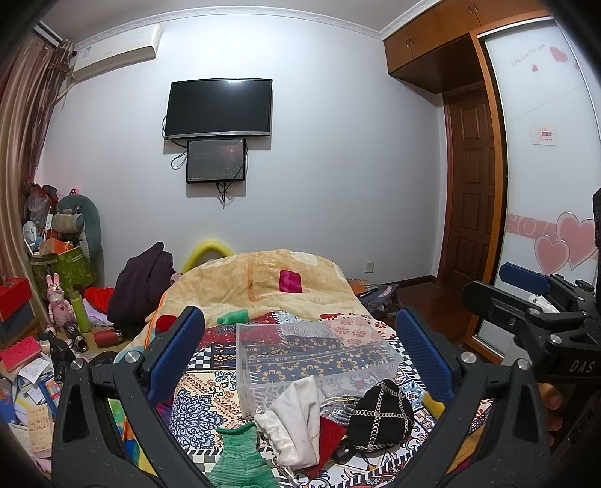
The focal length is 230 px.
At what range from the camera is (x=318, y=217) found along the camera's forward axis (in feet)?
5.610

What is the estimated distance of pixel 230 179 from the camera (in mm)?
1406

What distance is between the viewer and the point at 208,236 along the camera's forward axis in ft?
4.977

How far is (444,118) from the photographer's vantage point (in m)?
1.786

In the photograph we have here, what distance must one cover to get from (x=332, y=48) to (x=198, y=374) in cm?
221.0

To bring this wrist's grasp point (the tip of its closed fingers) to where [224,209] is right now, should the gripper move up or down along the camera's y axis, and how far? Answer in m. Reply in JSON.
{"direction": "up", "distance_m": 0.259}

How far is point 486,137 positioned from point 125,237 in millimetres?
3009

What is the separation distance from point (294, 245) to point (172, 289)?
1.065 meters

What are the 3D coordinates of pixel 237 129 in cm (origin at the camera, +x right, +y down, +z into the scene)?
(-41.4, -73.4, 133.9)

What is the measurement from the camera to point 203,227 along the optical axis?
1.494 metres

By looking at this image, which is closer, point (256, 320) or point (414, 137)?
point (256, 320)

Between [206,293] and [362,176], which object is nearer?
[206,293]

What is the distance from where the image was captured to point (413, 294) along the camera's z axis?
195.9 centimetres

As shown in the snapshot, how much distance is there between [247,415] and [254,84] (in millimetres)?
1701

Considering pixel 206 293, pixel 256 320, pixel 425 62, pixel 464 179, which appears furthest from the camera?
pixel 464 179

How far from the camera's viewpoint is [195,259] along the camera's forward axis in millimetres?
1483

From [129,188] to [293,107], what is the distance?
1317mm

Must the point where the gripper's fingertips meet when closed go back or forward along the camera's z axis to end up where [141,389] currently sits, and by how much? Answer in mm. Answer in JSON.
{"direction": "back", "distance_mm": 83}

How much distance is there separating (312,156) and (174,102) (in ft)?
3.529

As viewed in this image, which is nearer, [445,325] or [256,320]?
[256,320]

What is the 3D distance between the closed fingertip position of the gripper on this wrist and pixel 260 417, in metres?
0.215

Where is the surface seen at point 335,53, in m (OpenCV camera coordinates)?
(0.289, -1.580, 1.443)

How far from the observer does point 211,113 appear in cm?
126.5

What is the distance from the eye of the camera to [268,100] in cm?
134.4

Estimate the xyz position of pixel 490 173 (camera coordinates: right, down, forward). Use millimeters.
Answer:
(1591, -583, 1397)

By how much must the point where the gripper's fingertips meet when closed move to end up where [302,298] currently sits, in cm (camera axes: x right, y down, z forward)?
(0.4, 15.4, 63.5)

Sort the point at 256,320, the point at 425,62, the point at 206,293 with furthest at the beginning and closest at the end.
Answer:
1. the point at 425,62
2. the point at 206,293
3. the point at 256,320
